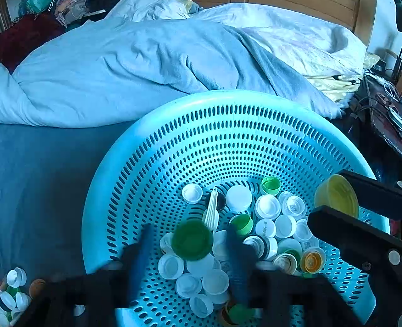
Query: is the spot at pixel (201, 89) further away than 70 cm from cam
(Y/N)
Result: N
Query: Estimate how far from the lens the dark green cap @ (192, 240) is. Report lengths in cm. A rough figure will do.
Result: 22
Query: whether the rumpled light blue duvet @ (123, 71) is farther from the viewer than the pale blue perforated basket @ (218, 118)
(Y/N)
Result: Y
Query: Next, the distance between the rumpled light blue duvet @ (123, 71) and the dark green cap @ (192, 240). Report lengths in cm. A rough figure will do.
Result: 43
Query: What is the distance between the camera and the spot at pixel (106, 81), in cm? A rough figure will do.
Result: 43
Query: Given 10 cm, is the spot at pixel (89, 280) nearer the camera than that? (Y/N)
Result: Y
Query: Quick one: depth of the spot at pixel (221, 238), in cm? A rough figure will do.
Result: 23
